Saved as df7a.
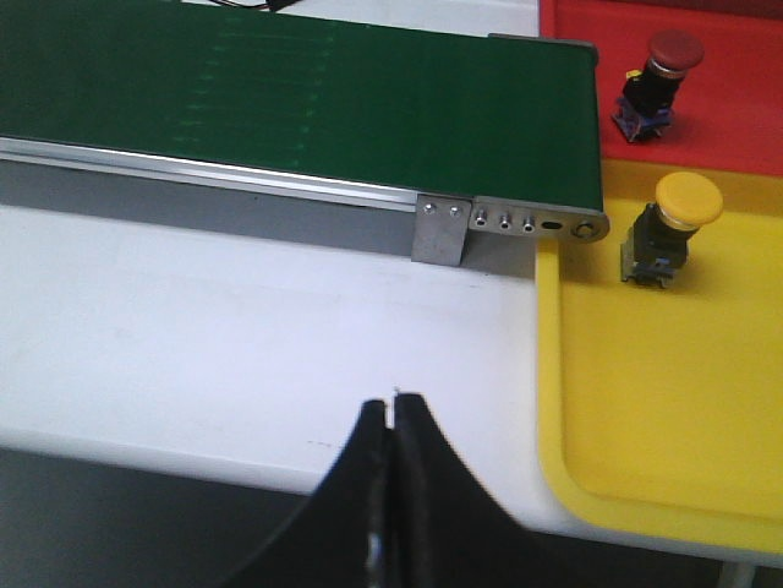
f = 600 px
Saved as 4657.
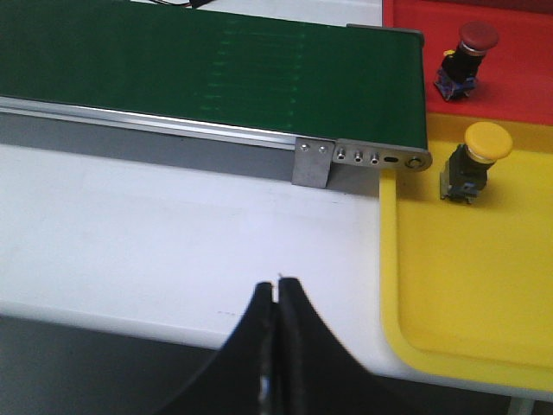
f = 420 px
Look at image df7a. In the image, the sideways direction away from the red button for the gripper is left.
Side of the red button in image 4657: right.
